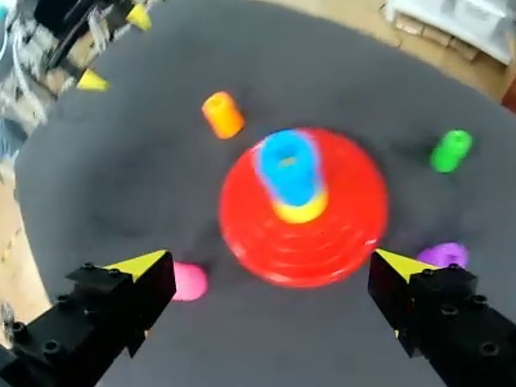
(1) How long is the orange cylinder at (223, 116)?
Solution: Around 5.6 centimeters
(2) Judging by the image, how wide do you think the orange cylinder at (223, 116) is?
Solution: Around 3.7 centimeters
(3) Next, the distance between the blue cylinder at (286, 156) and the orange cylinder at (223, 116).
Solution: Around 15.1 centimeters
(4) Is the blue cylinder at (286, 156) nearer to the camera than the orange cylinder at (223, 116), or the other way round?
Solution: The blue cylinder
